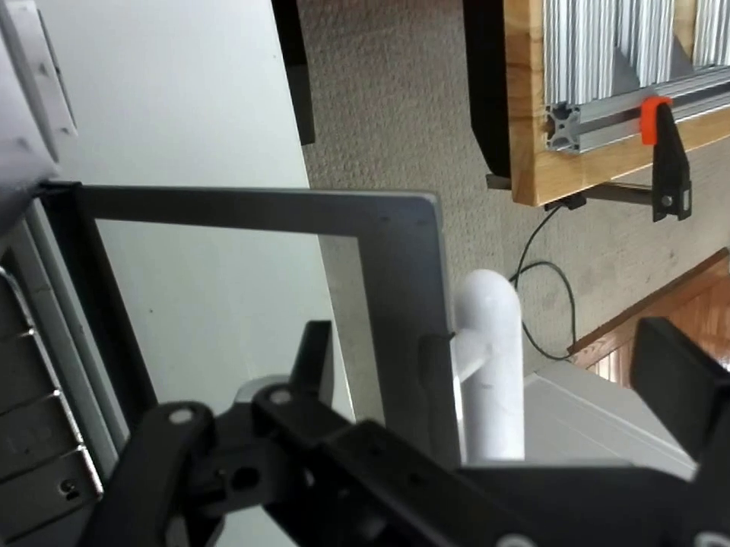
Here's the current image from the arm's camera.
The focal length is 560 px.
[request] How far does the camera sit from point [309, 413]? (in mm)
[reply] Approximately 109 mm.
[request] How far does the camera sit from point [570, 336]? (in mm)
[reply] Approximately 1779 mm.
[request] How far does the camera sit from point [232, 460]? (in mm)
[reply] Approximately 112 mm.
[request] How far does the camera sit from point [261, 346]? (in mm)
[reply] Approximately 287 mm.
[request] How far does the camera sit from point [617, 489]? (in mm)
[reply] Approximately 89 mm.
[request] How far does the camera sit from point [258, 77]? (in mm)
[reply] Approximately 290 mm.
